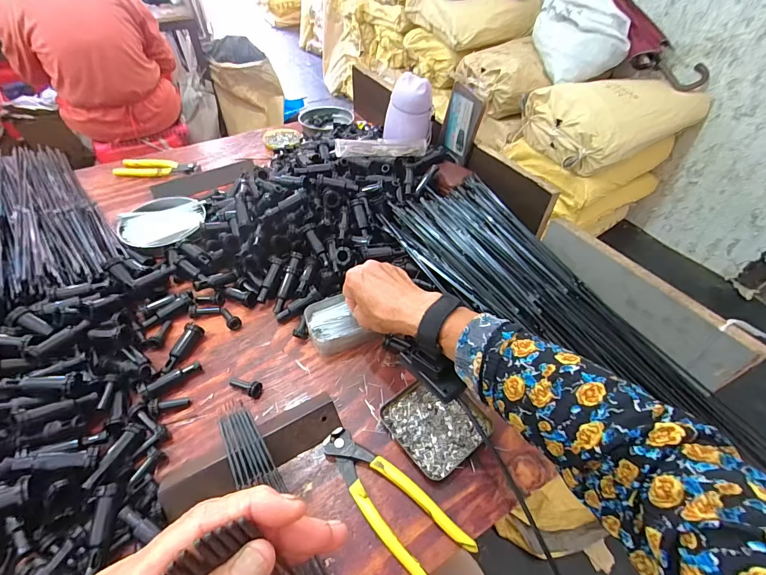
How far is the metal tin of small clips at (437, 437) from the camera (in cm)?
40.6
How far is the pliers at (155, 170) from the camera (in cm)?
74.7
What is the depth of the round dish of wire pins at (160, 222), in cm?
60.3
